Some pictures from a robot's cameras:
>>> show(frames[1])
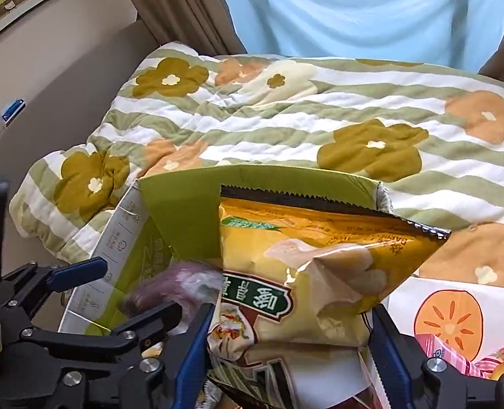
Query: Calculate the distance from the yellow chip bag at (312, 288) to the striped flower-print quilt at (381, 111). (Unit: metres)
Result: 0.784
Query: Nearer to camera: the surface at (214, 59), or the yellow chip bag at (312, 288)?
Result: yellow chip bag at (312, 288)
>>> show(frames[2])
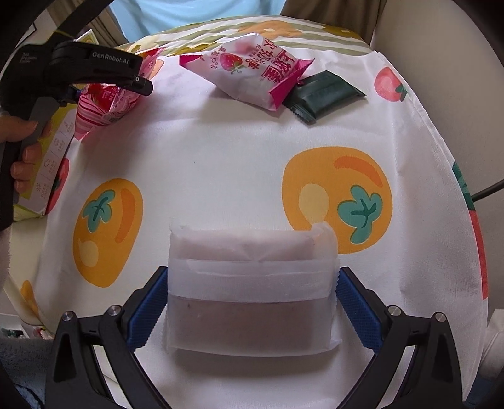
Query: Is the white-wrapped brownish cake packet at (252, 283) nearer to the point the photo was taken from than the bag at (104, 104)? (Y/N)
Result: Y
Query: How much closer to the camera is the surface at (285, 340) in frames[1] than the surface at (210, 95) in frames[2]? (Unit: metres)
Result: 0.086
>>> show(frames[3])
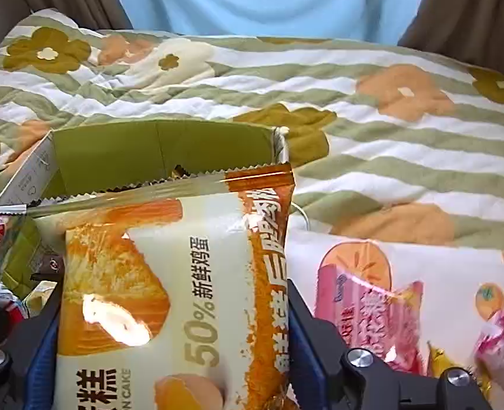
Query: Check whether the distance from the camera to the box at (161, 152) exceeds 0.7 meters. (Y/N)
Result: N
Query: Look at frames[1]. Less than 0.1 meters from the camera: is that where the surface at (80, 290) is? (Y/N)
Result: N
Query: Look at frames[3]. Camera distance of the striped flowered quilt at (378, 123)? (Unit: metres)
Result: 0.829
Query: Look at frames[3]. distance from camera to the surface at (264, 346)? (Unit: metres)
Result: 0.081
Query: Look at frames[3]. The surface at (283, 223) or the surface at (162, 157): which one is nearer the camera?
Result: surface at (283, 223)
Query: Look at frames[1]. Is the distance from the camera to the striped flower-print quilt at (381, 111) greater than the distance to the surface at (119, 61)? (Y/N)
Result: N
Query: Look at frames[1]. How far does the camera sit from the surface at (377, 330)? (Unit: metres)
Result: 0.084
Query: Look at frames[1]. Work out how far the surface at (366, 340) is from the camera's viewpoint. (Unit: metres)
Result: 0.082
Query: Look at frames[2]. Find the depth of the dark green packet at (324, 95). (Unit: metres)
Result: 0.146
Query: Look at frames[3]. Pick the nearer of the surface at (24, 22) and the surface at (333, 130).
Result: surface at (333, 130)
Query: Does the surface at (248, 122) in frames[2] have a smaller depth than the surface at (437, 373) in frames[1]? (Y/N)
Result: N
